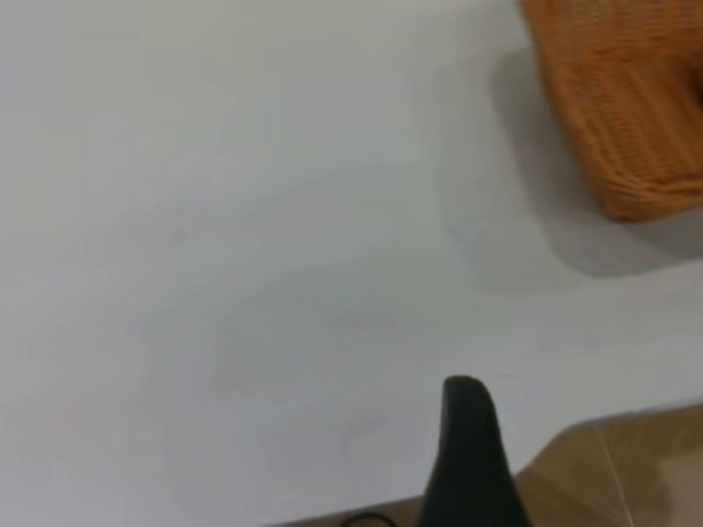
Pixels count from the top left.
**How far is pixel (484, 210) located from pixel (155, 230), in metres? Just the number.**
0.237

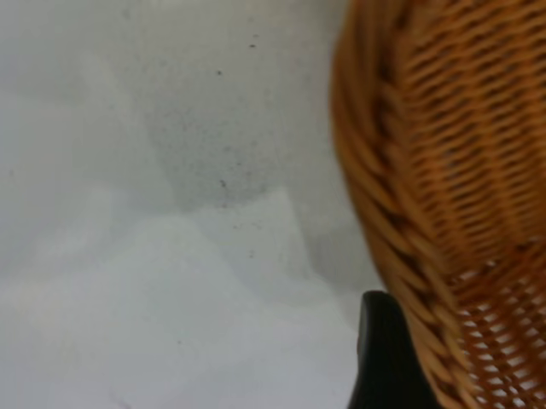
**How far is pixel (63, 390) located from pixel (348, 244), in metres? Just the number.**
0.139

